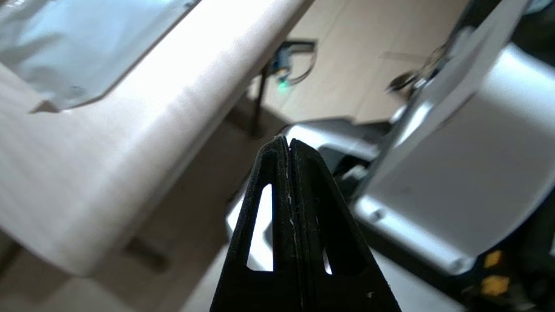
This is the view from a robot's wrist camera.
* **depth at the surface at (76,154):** 309 mm.
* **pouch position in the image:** (98,27)
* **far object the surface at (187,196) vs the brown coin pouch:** Not in view.
